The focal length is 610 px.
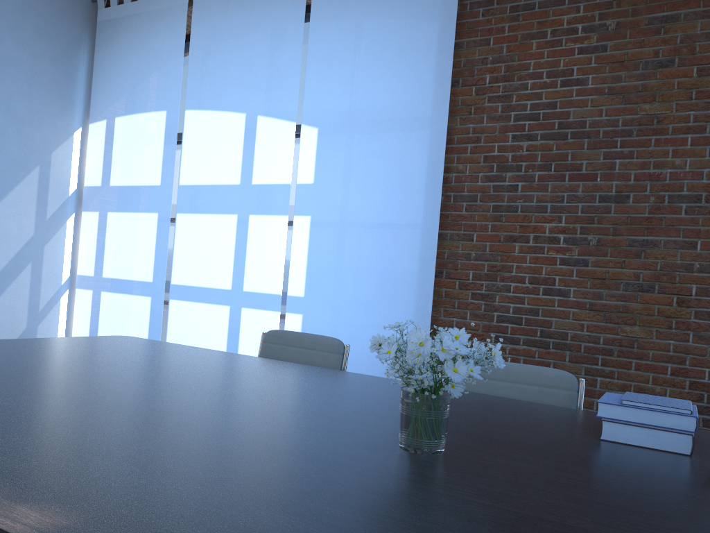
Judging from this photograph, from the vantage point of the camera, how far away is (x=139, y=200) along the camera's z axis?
5.63 m

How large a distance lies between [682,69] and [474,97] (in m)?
1.25

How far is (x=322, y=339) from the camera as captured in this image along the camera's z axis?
3.03m

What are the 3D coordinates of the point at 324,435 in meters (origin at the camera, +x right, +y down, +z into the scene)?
(-0.08, 0.35, 1.50)

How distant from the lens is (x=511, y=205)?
4.02 m

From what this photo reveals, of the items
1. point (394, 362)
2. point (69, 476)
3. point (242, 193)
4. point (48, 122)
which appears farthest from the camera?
point (48, 122)

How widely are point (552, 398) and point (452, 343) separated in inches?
47.9

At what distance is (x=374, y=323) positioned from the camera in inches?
173

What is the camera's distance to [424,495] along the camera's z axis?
3.66 feet

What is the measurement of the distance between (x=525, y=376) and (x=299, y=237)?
8.74 ft

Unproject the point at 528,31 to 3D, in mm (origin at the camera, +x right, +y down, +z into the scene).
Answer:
(1132, -1690, 4005)

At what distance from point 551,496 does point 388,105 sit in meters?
3.66

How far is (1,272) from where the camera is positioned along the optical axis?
549 cm

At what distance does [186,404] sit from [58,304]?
4.92m

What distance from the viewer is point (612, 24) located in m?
3.75

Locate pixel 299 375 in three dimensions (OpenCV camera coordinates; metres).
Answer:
(-0.22, 0.33, 2.42)

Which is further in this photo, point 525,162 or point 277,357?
point 525,162

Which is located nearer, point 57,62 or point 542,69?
point 542,69

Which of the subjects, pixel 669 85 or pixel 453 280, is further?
pixel 453 280

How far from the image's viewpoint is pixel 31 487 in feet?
3.27

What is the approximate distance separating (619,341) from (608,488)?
2.64 meters

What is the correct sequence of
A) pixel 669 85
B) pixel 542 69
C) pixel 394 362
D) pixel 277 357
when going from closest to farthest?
pixel 394 362
pixel 277 357
pixel 669 85
pixel 542 69

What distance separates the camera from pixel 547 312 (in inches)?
153
